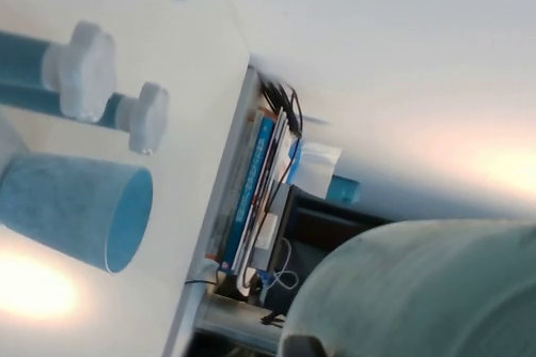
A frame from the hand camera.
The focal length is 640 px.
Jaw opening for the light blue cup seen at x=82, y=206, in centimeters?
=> Something like 4.6 centimeters.
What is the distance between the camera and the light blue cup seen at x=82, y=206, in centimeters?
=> Around 30.2 centimeters.
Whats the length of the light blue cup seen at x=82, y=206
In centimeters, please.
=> Probably 7.4 centimeters.
